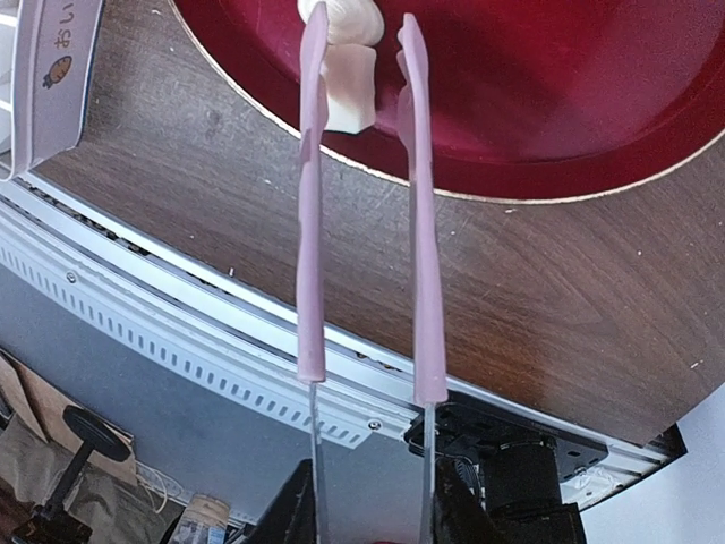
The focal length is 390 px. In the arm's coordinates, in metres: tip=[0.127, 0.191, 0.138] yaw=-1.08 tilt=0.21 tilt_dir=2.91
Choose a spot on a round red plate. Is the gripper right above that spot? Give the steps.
Round red plate: at (564, 99)
Spot straight below the gripper: (405, 237)
Error right in the image ≈ 0.073 m
Error up in the image ≈ 0.079 m
Image right, in the arm's axes = (cos(yaw), sin(yaw)) = (cos(-1.08), sin(-1.08)) = (0.471, -0.882)
Image up, in the arm's axes = (-sin(yaw), cos(yaw)) = (0.882, 0.471)
Move = error right × image right + error up × image up = 0.073 × (0.471, -0.882) + 0.079 × (0.882, 0.471) = (0.104, -0.027) m
Goal = tip + move = (0.127, 0.191) + (0.104, -0.027) = (0.231, 0.164) m
Distance to move = √(0.104² + (-0.027)²) = 0.107 m
Lined up (within 0.02 m)? 0.107 ≥ 0.02, so no
